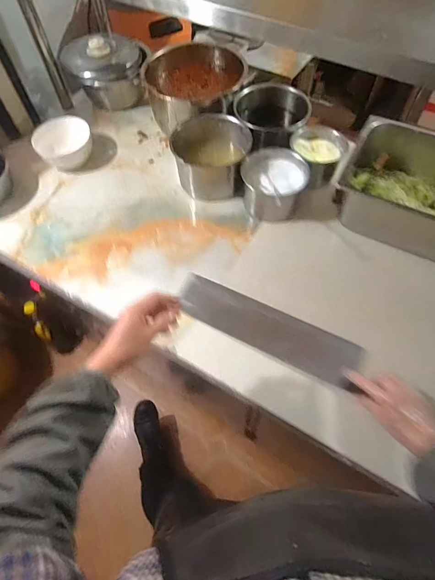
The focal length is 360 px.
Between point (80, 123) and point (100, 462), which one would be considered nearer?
point (80, 123)

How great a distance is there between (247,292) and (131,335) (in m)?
0.381

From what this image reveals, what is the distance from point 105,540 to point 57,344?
74.4 cm

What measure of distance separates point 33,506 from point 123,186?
79.6cm

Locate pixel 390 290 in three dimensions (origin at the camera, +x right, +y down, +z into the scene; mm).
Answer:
(394, 1, 809)

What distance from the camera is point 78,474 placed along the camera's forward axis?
16.47 inches

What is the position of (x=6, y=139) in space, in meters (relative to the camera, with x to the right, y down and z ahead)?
(-0.640, -0.457, 1.077)

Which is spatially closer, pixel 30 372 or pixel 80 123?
pixel 80 123

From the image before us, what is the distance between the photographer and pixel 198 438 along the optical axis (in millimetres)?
1420

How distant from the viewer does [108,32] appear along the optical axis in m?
1.175

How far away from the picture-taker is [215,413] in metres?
1.417

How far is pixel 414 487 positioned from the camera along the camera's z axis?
566mm

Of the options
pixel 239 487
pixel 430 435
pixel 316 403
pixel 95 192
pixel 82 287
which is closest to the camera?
pixel 430 435

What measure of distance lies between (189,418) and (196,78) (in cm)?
121.3

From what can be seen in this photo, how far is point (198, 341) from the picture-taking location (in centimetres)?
73.8

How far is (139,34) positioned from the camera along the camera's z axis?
126.3 centimetres

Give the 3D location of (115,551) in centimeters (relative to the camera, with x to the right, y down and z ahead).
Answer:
(-36.2, 92.4, 125.8)

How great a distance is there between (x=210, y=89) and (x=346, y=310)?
0.739 meters

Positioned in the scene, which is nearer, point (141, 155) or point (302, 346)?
point (302, 346)

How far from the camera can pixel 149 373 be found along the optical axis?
4.873 feet

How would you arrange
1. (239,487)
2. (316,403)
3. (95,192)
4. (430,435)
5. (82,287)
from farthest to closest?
(239,487) → (95,192) → (82,287) → (316,403) → (430,435)

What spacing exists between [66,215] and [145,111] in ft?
1.502

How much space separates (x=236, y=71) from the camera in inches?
40.92
